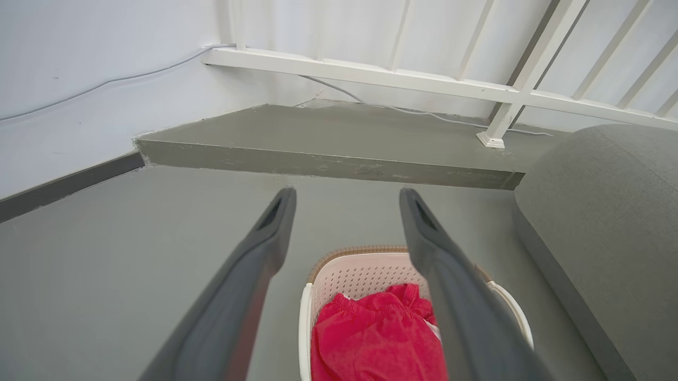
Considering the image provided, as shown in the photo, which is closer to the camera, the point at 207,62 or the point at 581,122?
the point at 207,62

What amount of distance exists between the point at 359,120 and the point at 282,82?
0.27m

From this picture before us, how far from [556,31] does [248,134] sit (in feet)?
2.64

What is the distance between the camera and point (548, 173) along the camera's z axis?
501 millimetres

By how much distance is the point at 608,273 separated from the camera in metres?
0.38

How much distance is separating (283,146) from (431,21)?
1.708 ft

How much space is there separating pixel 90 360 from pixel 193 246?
21.2cm

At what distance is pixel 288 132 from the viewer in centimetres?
70.3

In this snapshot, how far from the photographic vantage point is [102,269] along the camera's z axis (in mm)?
434

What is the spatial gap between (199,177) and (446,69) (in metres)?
0.76

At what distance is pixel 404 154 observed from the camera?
0.70 meters

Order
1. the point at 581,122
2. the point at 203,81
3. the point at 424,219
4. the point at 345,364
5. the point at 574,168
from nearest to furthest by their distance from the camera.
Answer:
the point at 424,219
the point at 345,364
the point at 574,168
the point at 203,81
the point at 581,122

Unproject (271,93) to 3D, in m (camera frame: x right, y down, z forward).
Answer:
(-0.205, -0.274, 0.797)

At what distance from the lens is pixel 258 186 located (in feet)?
2.09

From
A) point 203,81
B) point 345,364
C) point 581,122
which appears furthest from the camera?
point 581,122

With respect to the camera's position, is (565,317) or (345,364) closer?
(345,364)

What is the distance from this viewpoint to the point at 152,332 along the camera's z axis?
1.241 feet

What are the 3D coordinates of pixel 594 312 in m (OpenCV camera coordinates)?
(0.418, 0.214, 0.392)

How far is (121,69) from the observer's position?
487mm

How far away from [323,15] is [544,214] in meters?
0.68

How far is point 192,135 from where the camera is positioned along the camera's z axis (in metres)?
0.63

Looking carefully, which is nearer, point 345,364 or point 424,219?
point 424,219

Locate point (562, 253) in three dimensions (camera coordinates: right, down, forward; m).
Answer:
(0.412, 0.133, 0.455)
